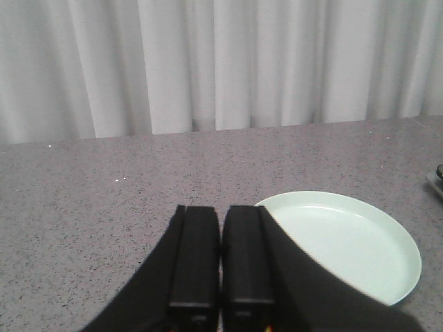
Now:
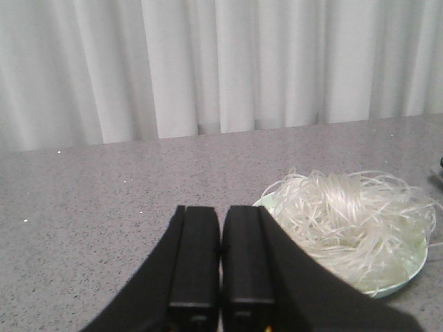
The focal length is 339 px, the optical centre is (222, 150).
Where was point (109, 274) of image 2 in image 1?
[98, 282]
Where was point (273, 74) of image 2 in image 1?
[270, 71]
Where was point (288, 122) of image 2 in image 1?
[284, 120]
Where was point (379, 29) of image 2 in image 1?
[380, 29]
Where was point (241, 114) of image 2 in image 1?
[236, 111]
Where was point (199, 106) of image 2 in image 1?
[194, 102]
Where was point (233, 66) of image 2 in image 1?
[230, 62]
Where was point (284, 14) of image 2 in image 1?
[284, 11]
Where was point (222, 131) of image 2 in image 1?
[217, 128]
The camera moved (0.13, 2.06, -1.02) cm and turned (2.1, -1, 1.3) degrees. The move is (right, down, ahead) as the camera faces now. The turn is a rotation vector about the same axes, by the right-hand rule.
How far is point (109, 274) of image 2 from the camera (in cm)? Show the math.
In image 1: (98, 282)
Lens distortion: small
Without the rotation = (98, 282) rotated by (-2.1, 1, -1.3) degrees = (106, 298)
Disparity in y = 298 - 274 = 24 px
Pixels from centre = 298 - 150 = 148 px
Depth = (focal length * move down - pixels from centre * move ahead) / disparity = (339 * 2.06 - 148 * (-1.02)) / 24 = (698.34 - (-150.96)) / 24 = 849.3 / 24 = 35.4 cm
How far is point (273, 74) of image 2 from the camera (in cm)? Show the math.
In image 1: (270, 71)
Lens distortion: small
Without the rotation = (270, 71) rotated by (-2.1, 1, -1.3) degrees = (274, 83)
Disparity in y = 83 - 74 = 9 px, too small to triangulate
Estimated depth: about 70.2 cm
